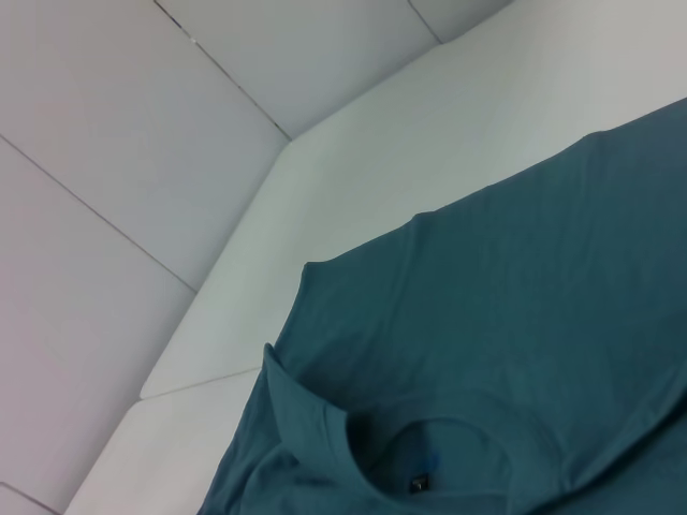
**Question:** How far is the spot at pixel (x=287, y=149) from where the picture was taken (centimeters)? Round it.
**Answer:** roughly 127 cm

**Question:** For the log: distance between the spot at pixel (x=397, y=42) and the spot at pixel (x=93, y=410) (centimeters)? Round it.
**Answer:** roughly 72 cm

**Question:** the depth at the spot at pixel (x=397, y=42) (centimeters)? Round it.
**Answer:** roughly 103 cm

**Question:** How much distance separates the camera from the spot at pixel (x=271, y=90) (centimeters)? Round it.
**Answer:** roughly 121 cm

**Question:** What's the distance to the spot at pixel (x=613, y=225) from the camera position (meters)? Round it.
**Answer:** roughly 0.47 m

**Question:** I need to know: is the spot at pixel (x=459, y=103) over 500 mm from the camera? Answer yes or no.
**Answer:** yes

